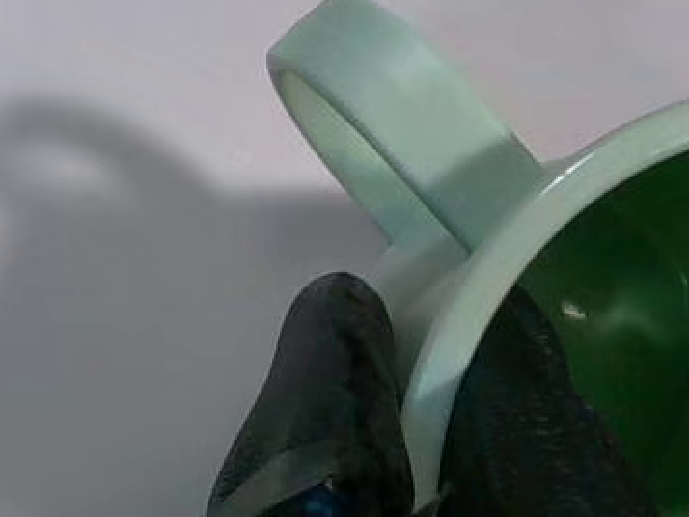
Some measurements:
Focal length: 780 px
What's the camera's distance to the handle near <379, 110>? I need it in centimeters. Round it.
9
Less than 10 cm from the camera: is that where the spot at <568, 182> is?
Yes
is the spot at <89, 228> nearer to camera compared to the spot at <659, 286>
No
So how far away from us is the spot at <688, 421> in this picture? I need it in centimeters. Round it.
15
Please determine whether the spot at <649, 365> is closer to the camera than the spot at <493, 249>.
No
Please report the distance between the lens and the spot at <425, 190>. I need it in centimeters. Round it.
8
